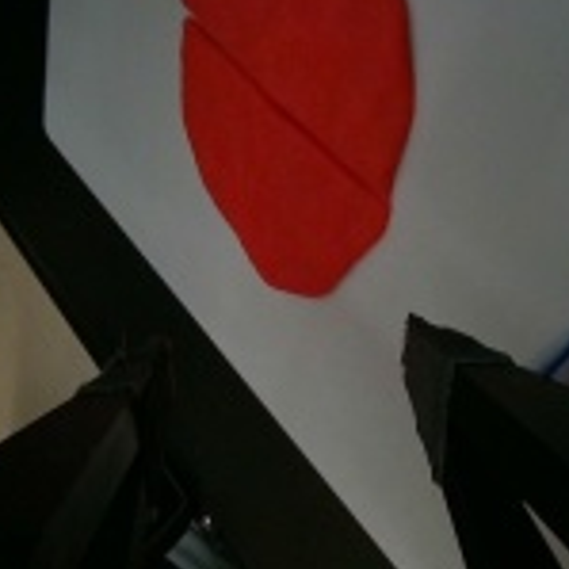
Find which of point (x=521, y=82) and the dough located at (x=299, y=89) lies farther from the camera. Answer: The dough located at (x=299, y=89)
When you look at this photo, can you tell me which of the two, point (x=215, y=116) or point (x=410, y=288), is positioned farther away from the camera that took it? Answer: Point (x=215, y=116)
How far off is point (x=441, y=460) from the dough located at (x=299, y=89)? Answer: Approx. 15.6 cm
